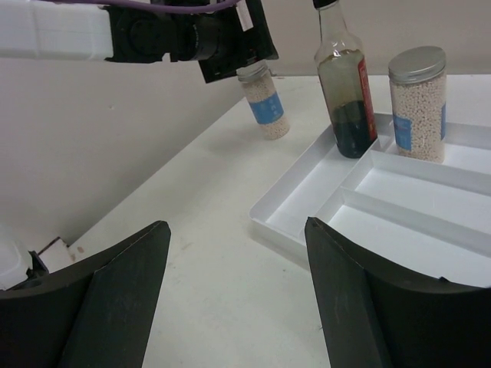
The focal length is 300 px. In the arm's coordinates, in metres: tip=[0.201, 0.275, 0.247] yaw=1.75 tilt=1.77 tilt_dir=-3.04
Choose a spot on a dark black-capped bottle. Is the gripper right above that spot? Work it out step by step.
Dark black-capped bottle: at (340, 57)
Spot straight below the gripper: below the picture
Error right in the picture ≈ 0.116 m
Error up in the picture ≈ 0.296 m
Picture right, in the arm's axes = (cos(yaw), sin(yaw)) = (cos(1.75), sin(1.75)) = (-0.178, 0.984)
Picture up, in the arm's axes = (-sin(yaw), cos(yaw)) = (-0.984, -0.178)
Move = error right × picture right + error up × picture up = 0.116 × (-0.178, 0.984) + 0.296 × (-0.984, -0.178) = (-0.312, 0.061) m
New position = tip + move = (0.201, 0.275) + (-0.312, 0.061) = (-0.111, 0.336) m
Distance to move = √((-0.312)² + 0.061²) = 0.318 m
Lined up (within 0.02 m)? 0.318 ≥ 0.02, so no
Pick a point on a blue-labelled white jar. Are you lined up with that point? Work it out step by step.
Blue-labelled white jar: at (255, 77)
Spot straight below the gripper: below the picture
Error right in the picture ≈ -0.009 m
Error up in the picture ≈ 0.445 m
Picture right, in the arm's axes = (cos(yaw), sin(yaw)) = (cos(1.75), sin(1.75)) = (-0.178, 0.984)
Picture up, in the arm's axes = (-sin(yaw), cos(yaw)) = (-0.984, -0.178)
Move = error right × picture right + error up × picture up = -0.009 × (-0.178, 0.984) + 0.445 × (-0.984, -0.178) = (-0.436, -0.088) m
New position = tip + move = (0.201, 0.275) + (-0.436, -0.088) = (-0.235, 0.187) m
Distance to move = √((-0.436)² + (-0.088)²) = 0.445 m
Lined up (within 0.02 m)? 0.445 ≥ 0.02, so no
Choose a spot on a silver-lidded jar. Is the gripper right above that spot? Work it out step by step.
Silver-lidded jar: at (418, 69)
Spot straight below the gripper: below the picture
Error right in the picture ≈ 0.179 m
Error up in the picture ≈ 0.228 m
Picture right, in the arm's axes = (cos(yaw), sin(yaw)) = (cos(1.75), sin(1.75)) = (-0.178, 0.984)
Picture up, in the arm's axes = (-sin(yaw), cos(yaw)) = (-0.984, -0.178)
Move = error right × picture right + error up × picture up = 0.179 × (-0.178, 0.984) + 0.228 × (-0.984, -0.178) = (-0.256, 0.136) m
New position = tip + move = (0.201, 0.275) + (-0.256, 0.136) = (-0.055, 0.411) m
Distance to move = √((-0.256)² + 0.136²) = 0.290 m
Lined up (within 0.02 m)? 0.290 ≥ 0.02, so no
